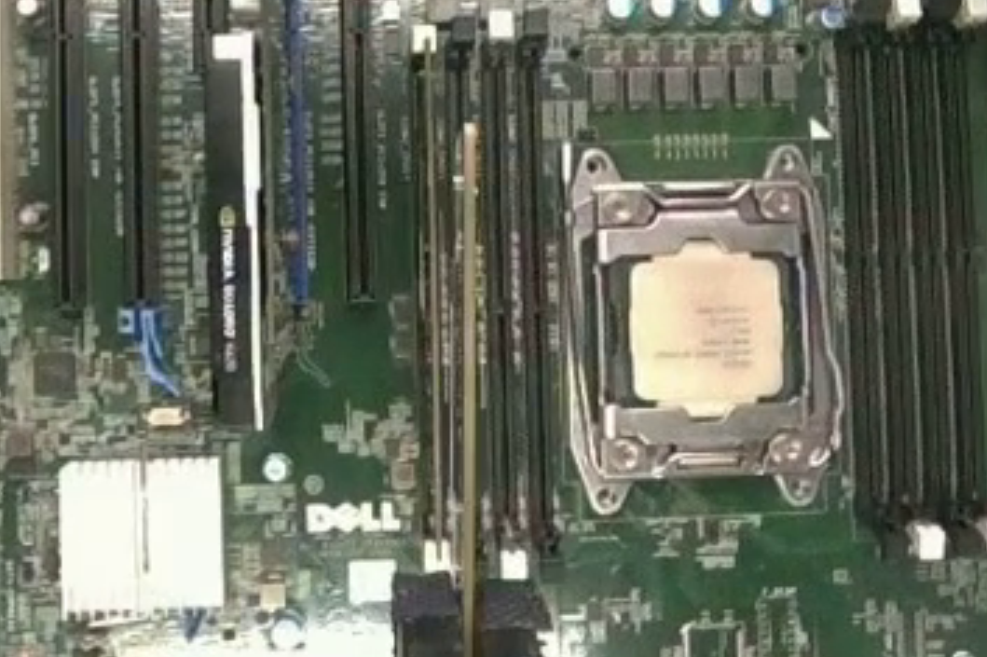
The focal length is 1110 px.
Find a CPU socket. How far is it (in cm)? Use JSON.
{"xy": [697, 308], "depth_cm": 31.0}
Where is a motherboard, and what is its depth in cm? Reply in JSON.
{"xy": [560, 185], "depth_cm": 31.6}
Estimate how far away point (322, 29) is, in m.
0.32
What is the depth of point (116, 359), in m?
0.31
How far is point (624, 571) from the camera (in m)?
0.31
